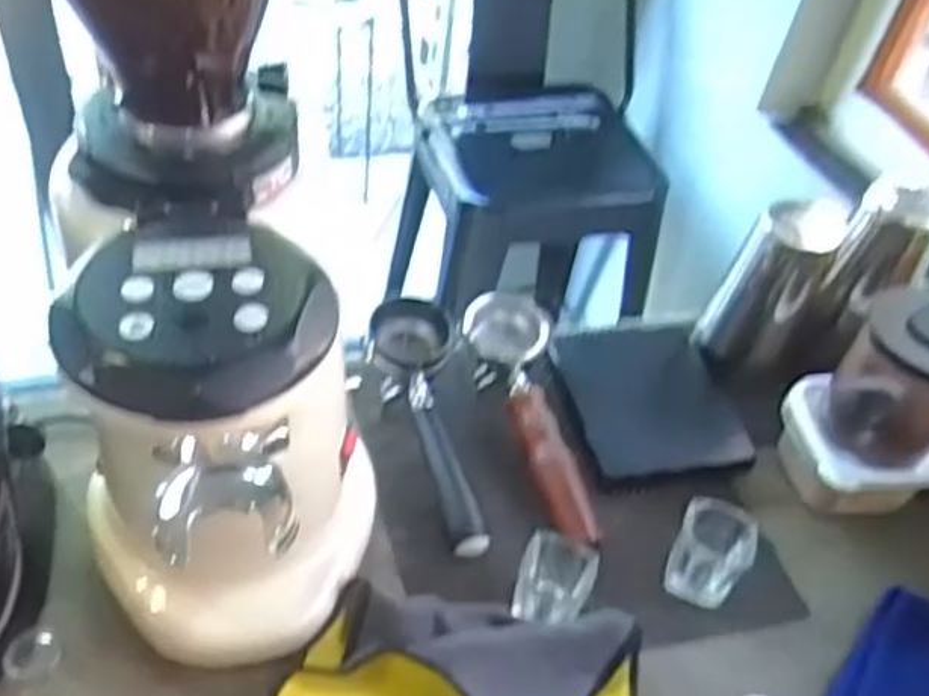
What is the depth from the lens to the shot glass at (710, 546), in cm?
64.6
